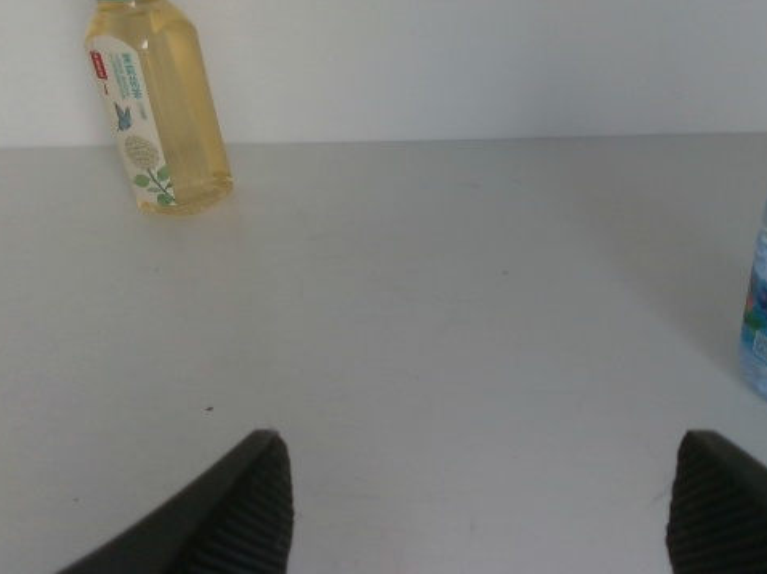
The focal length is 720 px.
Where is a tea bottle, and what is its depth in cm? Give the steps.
Position in the image: (158, 109)
Edges: (107, 114), (210, 89)
Span in pixels = sqrt((210 - 107)^2 + (114 - 89)^2) = 106 px
Actual span: about 7.1 cm
Distance from the camera = focal length * actual span / span in pixels = 720 * 7.1 / 106 = 48.2 cm
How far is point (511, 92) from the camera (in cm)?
59.9
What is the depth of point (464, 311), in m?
0.414
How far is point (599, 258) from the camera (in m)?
0.453
